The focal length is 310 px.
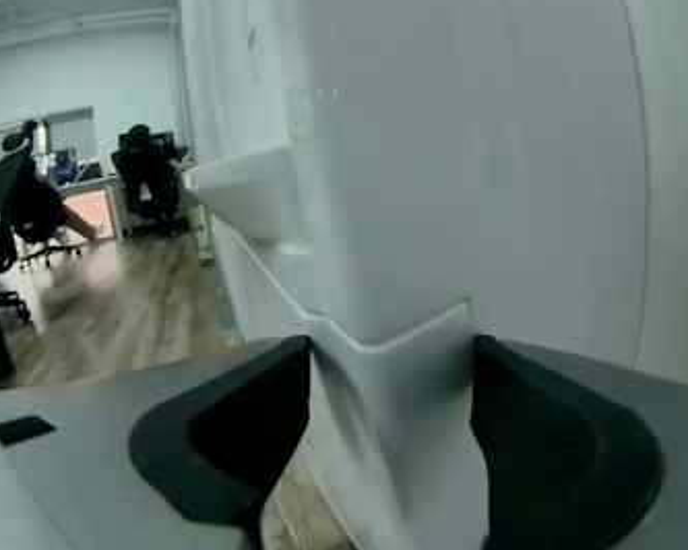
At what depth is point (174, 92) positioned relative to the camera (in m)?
3.301

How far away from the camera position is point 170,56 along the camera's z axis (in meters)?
3.117

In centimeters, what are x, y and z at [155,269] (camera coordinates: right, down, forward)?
(-120.6, 1.4, 192.4)

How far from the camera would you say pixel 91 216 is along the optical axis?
3473 millimetres

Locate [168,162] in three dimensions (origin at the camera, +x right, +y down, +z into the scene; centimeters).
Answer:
(-190.2, -109.5, 299.7)

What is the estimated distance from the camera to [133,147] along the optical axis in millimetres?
2632

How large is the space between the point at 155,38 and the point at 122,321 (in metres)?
3.872

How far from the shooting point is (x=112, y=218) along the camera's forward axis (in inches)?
134.77

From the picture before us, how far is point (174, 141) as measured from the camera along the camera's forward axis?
3.533 m

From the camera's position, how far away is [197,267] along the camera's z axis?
72.41 inches

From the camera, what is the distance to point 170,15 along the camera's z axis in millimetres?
2828

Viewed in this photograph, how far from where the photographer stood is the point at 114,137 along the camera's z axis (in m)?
3.256

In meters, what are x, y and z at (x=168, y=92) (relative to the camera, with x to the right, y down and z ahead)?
(-2.319, -2.161, 3.287)

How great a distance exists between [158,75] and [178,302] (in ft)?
11.685
